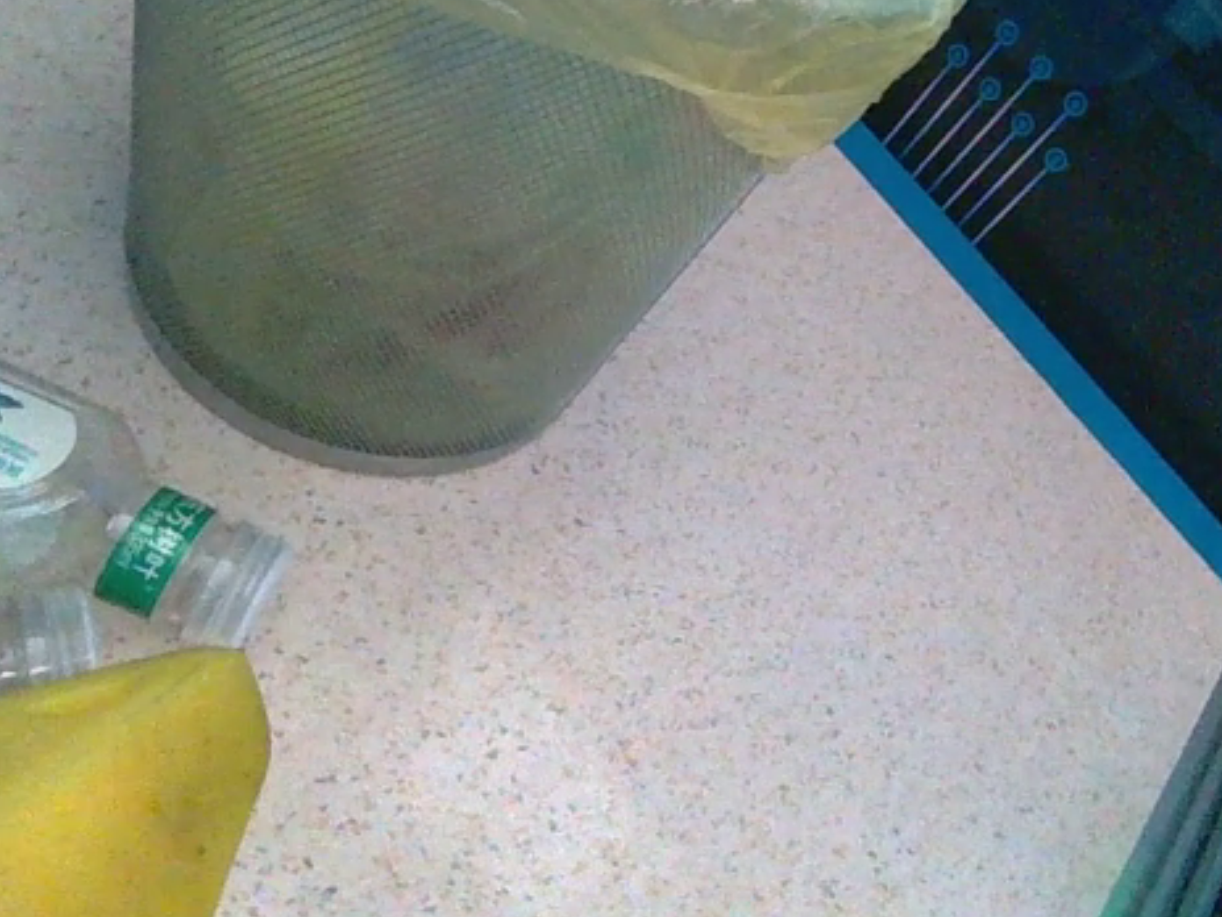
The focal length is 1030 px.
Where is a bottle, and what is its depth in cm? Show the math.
Location: (32, 491)
Opposite edges: (33, 587), (111, 411)
Size in the image = sqrt((111 - 33)**2 + (587 - 411)**2) = 193 px
Physical size ~ 5.7 cm
Distance from the camera = focal length * physical size / size in the image = 1030 * 5.7 / 193 = 30.4 cm
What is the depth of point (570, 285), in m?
0.35
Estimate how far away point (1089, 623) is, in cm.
59.8
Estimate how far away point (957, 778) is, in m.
0.48
